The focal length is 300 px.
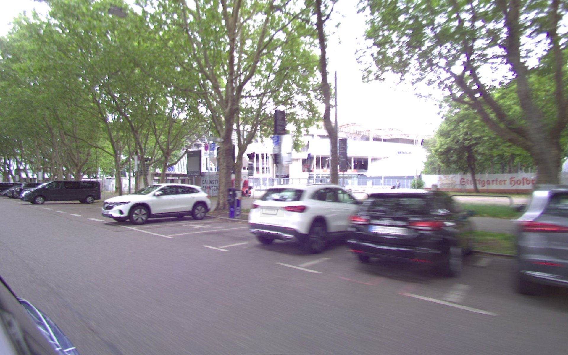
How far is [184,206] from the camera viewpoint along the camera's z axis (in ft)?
41.9

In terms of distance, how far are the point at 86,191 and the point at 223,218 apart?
61.6 feet

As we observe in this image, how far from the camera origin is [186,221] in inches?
504

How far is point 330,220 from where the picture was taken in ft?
23.1

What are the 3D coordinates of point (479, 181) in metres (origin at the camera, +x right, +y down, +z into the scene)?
(23.01, 0.58, 33.91)

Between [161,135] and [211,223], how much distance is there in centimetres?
3333

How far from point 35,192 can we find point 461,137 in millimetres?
38716

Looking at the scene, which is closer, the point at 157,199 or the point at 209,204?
the point at 157,199

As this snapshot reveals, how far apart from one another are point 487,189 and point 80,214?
38.4 meters

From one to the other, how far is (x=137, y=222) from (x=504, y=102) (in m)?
17.5

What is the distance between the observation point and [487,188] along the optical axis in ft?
110

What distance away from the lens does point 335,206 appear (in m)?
7.27

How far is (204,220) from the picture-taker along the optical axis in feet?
43.0

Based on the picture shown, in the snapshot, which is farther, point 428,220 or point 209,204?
point 209,204

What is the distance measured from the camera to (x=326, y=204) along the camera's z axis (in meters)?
7.02

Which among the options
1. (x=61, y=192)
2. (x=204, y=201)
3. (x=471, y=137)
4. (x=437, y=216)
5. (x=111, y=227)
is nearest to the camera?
(x=437, y=216)

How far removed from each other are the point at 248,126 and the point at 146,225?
922 inches

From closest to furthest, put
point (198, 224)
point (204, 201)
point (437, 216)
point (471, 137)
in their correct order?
1. point (437, 216)
2. point (198, 224)
3. point (204, 201)
4. point (471, 137)

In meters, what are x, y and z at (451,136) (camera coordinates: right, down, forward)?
(18.22, -4.14, 31.24)

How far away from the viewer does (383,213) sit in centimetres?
480

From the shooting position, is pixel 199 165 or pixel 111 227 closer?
pixel 111 227

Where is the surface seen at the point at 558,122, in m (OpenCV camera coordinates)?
(11.18, -2.12, 11.82)

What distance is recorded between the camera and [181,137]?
4160 cm
